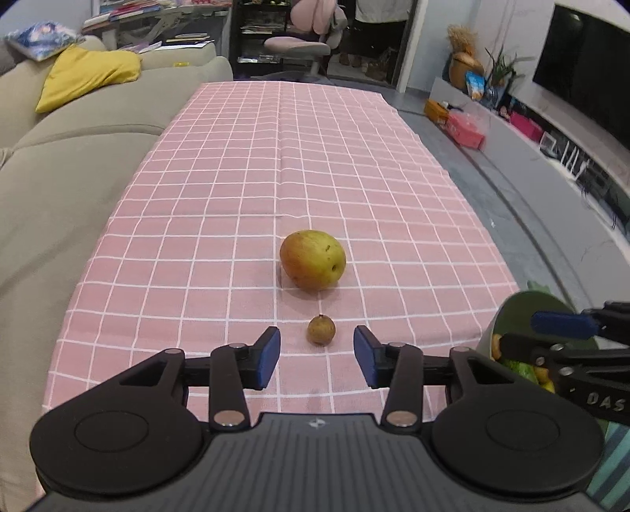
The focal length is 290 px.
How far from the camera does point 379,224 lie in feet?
1.330

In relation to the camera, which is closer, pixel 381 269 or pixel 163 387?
pixel 163 387

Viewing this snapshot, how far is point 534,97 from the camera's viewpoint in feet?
4.572

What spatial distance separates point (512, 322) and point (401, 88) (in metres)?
2.979

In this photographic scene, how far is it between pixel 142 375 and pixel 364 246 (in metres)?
0.321

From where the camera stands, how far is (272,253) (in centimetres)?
34.2

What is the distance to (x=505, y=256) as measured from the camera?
106.0 centimetres

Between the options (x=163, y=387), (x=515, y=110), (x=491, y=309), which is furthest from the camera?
(x=515, y=110)

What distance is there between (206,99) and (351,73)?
9.367 ft

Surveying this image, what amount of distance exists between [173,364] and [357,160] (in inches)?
20.09

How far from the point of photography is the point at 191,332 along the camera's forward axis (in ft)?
0.856

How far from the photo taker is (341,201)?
1.403ft

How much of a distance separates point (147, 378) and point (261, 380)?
0.041 meters

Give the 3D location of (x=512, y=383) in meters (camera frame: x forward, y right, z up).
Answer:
(0.064, 0.055, -0.034)

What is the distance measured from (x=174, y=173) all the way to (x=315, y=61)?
2.108 meters

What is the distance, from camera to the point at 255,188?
0.421 meters

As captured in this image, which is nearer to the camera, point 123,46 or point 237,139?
point 237,139

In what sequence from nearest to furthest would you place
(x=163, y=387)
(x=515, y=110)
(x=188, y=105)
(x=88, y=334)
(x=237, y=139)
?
(x=163, y=387) < (x=88, y=334) < (x=237, y=139) < (x=188, y=105) < (x=515, y=110)

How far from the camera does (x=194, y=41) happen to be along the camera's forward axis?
1.081m

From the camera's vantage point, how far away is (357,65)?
10.410 ft

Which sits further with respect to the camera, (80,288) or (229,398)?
(80,288)

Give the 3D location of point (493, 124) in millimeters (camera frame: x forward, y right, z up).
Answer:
(1618, 1251, 972)

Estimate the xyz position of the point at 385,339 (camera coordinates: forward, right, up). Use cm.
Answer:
(28.5, 7.0, -7.8)
